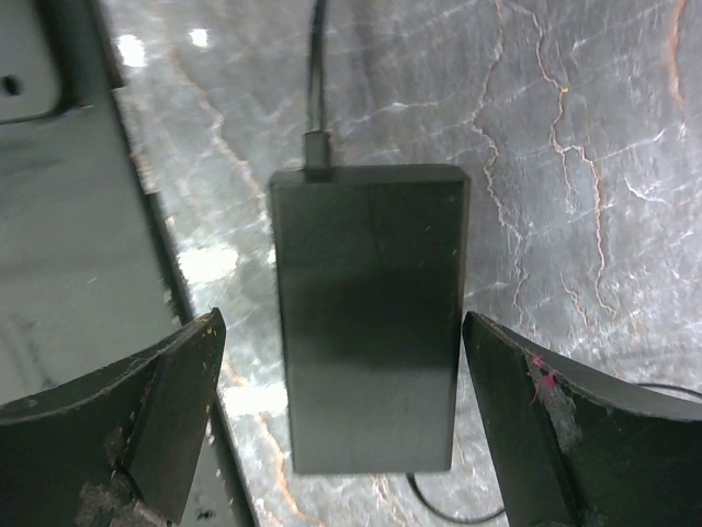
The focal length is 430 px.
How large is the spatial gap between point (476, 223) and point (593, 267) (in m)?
0.051

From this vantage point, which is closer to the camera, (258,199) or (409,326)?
(409,326)

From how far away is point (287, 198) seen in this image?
0.395 feet

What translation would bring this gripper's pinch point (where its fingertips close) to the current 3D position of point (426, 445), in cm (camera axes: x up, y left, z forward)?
(-4.2, -2.9, 0.0)

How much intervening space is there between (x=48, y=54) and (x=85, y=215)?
0.053 meters

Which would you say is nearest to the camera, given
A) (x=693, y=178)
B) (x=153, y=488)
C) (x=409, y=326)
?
(x=153, y=488)

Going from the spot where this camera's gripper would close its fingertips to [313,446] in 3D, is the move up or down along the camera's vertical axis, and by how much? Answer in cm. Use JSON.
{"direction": "down", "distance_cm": 4.2}

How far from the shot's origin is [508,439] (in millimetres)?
108

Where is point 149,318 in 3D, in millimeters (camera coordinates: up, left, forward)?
(-21, 79, 169)

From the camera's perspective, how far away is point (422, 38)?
139 mm

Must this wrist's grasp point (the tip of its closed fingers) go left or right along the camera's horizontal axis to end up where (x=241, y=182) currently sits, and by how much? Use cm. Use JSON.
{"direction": "left", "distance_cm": 3.7}

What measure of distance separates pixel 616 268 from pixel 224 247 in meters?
0.152

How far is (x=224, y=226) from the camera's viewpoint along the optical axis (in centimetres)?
16.0

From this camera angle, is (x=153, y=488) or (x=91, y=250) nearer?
(x=153, y=488)

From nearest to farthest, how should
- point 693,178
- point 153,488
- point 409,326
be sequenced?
point 153,488 < point 409,326 < point 693,178

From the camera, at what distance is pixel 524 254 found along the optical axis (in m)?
0.164

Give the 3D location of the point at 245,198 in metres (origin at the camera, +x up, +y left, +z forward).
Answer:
(0.024, 0.038, 0.156)

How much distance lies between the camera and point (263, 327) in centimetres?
17.4

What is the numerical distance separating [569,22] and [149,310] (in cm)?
18.1

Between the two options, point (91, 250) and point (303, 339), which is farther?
point (91, 250)

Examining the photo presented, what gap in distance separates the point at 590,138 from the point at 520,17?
0.158ft

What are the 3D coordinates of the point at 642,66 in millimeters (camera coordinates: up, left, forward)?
(66, -98, 142)

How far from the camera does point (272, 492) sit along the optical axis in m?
0.203

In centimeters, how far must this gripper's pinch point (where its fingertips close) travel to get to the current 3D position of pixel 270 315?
3.7

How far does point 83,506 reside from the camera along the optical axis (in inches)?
2.77

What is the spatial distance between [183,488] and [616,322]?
0.168 meters

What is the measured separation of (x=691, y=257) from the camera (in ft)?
0.539
